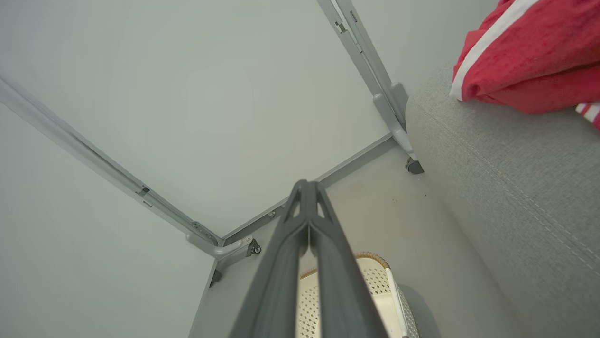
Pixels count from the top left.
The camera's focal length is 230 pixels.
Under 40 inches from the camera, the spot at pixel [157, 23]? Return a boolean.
true
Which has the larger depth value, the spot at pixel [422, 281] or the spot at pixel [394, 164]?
the spot at pixel [394, 164]
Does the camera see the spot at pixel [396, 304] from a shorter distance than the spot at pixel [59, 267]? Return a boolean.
true
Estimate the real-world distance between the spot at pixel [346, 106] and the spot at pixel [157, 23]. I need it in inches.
25.3 inches
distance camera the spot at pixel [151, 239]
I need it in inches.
32.6 inches
